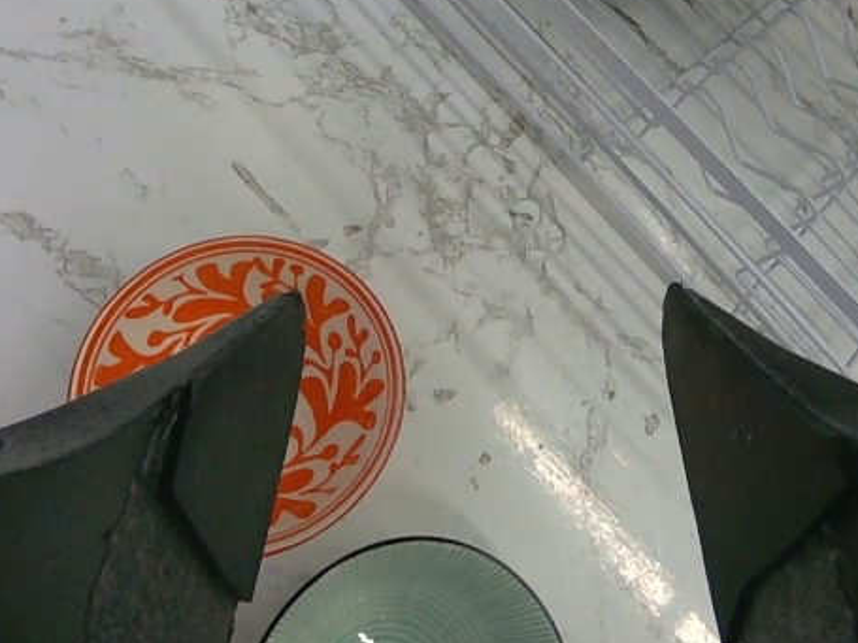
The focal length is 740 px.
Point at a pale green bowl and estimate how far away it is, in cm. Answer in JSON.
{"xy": [417, 600], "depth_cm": 26.9}
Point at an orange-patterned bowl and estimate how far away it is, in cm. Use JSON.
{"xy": [197, 289], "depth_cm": 28.9}
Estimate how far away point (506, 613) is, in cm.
26.2
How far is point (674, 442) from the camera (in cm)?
36.0
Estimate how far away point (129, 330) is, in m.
0.272
